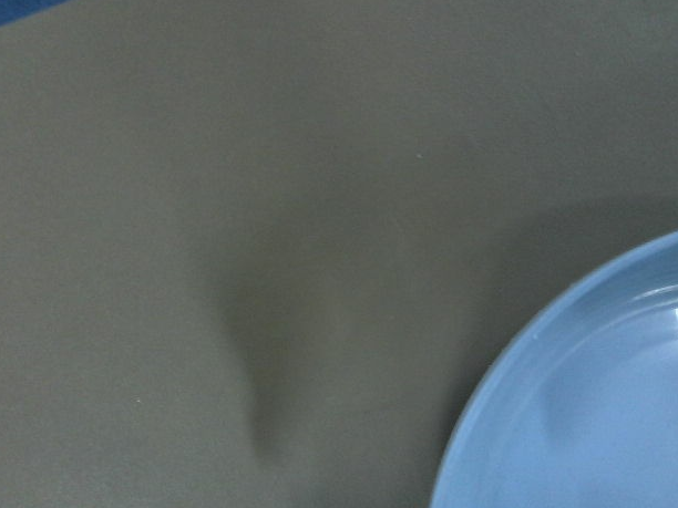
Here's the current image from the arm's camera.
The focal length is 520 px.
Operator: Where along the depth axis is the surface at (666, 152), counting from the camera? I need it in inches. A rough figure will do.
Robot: 7
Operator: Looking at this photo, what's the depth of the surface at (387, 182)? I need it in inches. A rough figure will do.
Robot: 6
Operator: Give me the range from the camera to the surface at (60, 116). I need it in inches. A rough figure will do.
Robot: 6
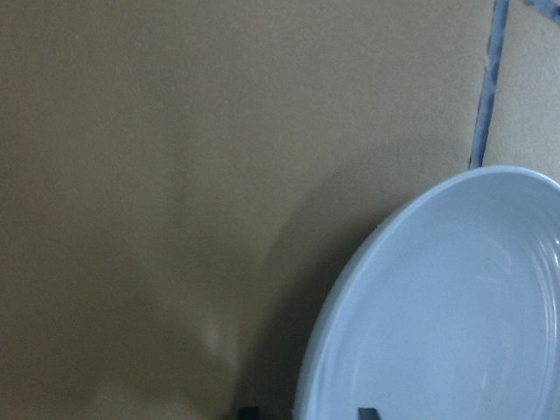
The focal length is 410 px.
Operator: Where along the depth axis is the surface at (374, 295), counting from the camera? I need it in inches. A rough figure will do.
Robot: 7
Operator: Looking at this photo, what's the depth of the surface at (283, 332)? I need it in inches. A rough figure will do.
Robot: 6
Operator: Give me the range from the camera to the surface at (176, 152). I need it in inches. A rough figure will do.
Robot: 5
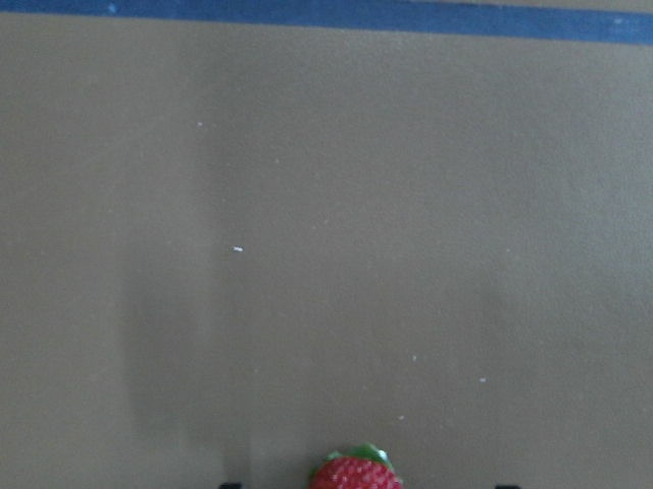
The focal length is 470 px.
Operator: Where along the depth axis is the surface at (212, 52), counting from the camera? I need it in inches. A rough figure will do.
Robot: 6
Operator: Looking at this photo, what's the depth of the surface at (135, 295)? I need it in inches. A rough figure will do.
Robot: 6
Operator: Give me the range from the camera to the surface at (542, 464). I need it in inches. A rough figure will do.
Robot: 6
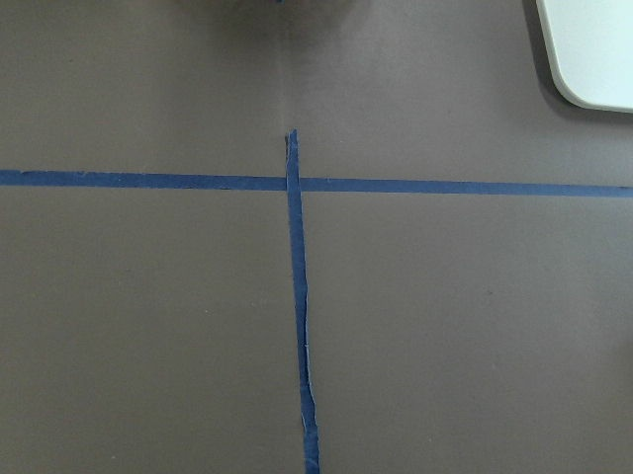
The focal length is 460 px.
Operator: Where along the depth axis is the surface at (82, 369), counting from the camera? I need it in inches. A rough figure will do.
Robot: 10
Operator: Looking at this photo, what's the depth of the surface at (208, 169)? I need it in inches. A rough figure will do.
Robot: 12
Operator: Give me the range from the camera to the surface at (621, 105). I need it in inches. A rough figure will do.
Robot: 16
